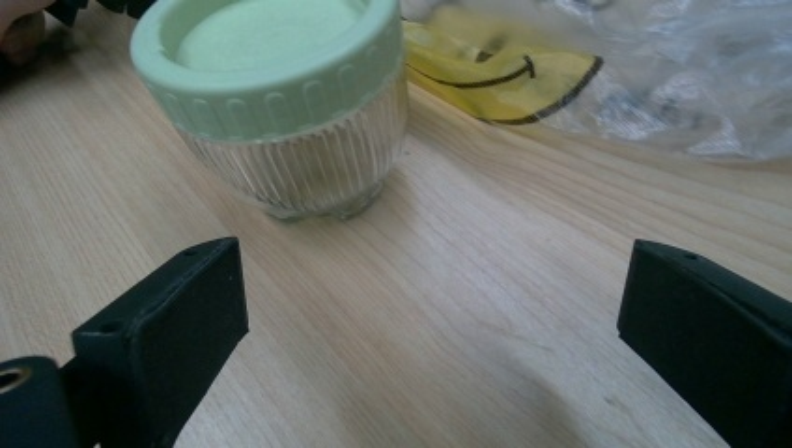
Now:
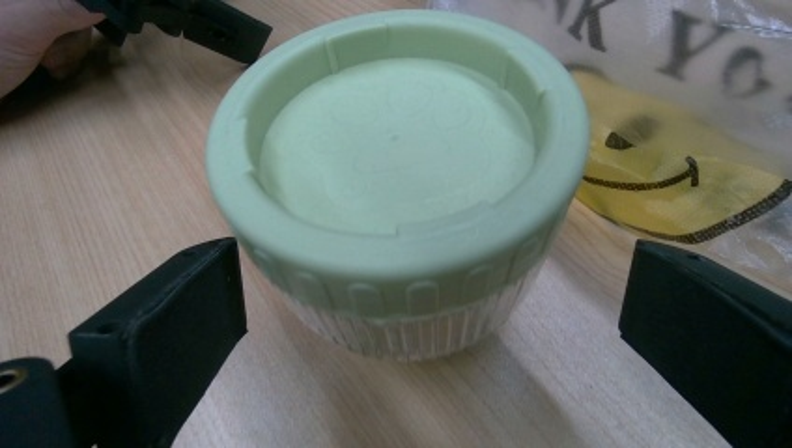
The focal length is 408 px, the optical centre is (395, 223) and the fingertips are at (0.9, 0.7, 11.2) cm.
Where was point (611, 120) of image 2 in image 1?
[477, 40]
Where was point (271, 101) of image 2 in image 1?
[184, 22]
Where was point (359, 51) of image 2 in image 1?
out of view
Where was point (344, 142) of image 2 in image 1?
[238, 40]
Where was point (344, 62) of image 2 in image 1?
out of view
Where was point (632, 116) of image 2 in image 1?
[489, 34]
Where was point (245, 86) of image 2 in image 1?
[161, 5]
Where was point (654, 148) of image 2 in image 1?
[504, 54]
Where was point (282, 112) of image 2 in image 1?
[194, 30]
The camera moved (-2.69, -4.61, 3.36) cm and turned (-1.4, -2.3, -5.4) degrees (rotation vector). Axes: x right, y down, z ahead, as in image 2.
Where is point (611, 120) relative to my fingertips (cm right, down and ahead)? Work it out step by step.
Match in image 1: (477, 40)
Lens distortion: small
Without the rotation = (477, 40) rotated by (1.4, 2.3, 5.4) degrees = (513, 36)
Parallax in x = 513 - 611 = -98 px
Pixels from centre = 513 - 395 = 118 px
Depth = (focal length * move right - pixels from centre * move ahead) / parallax = (408 * (-2.69) - 118 * 3.36) / (-98) = (-1097.52 - 396.48) / (-98) = -1494 / (-98) = 15.2 cm
Right of the camera = (x - centre x) * depth / focal length = (611 - 395) * 15.2 / 408 = 8.0 cm
Down from the camera = (y - centre y) * depth / focal length = (120 - 223) * 15.2 / 408 = -3.8 cm
Offset = (right, down, depth) - fingertips = (8.0, -3.8, 15.2) - (0.9, 0.7, 11.2) = (7.1, -4.5, 4.0) cm
Between the fingers? no
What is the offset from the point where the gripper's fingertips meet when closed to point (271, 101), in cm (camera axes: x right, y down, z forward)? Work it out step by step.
Match in image 1: (184, 22)
Lens distortion: small
Without the rotation = (184, 22) rotated by (1.4, 2.3, 5.4) degrees = (222, -5)
Parallax in y = -5 - 101 = -106 px
Pixels from centre = -5 - 223 = -228 px
Depth = (focal length * move down - pixels from centre * move ahead) / parallax = (408 * (-4.61) - (-228) * 3.36) / (-106) = (-1880.88 - (-766.08)) / (-106) = -1114.8 / (-106) = 10.5 cm
Right of the camera = (x - centre x) * depth / focal length = (271 - 395) * 10.5 / 408 = -3.2 cm
Down from the camera = (y - centre y) * depth / focal length = (101 - 223) * 10.5 / 408 = -3.1 cm
Offset = (right, down, depth) - fingertips = (-3.2, -3.1, 10.5) - (0.9, 0.7, 11.2) = (-4.1, -3.8, -0.7) cm
Between the fingers? no
